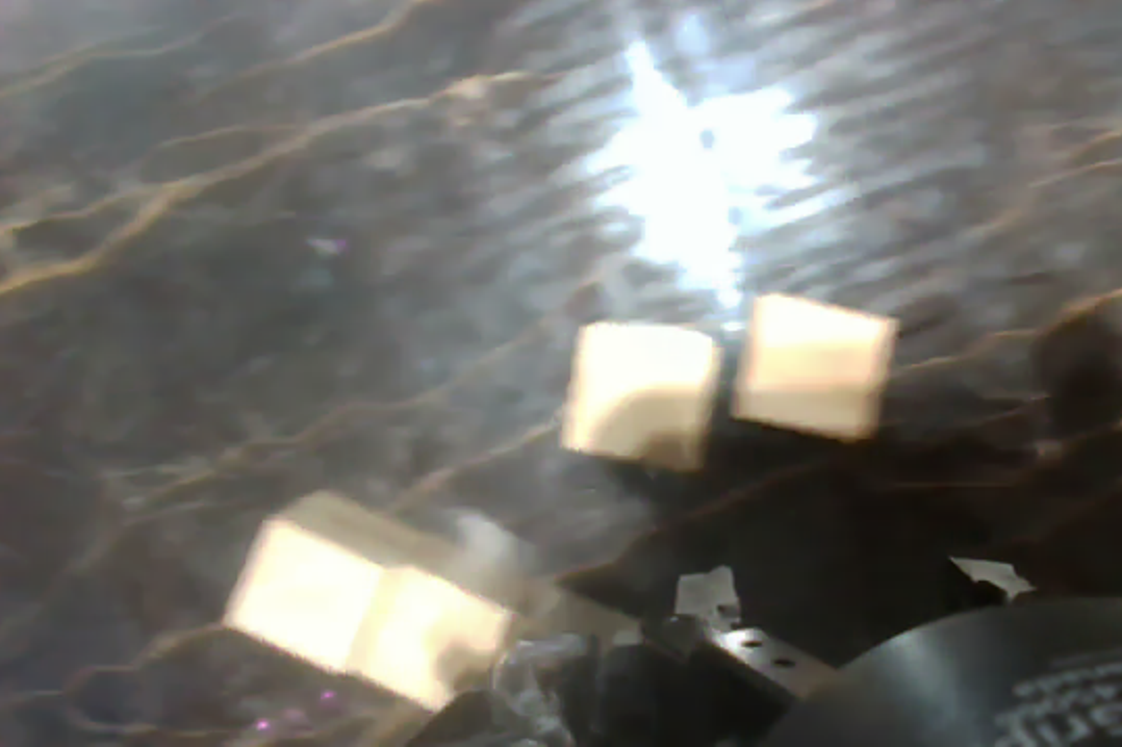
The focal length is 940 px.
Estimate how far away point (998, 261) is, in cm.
23.4
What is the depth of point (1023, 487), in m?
0.24
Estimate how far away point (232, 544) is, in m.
0.24
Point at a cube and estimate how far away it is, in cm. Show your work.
Location: (812, 373)
Edge pixels: (744, 353), (882, 383)
Apparent span = sqrt((882 - 744)**2 + (383 - 353)**2) = 141 px
Physical span ~ 3.5 cm
Depth = focal length * physical span / apparent span = 940 * 3.5 / 141 = 23.3 cm
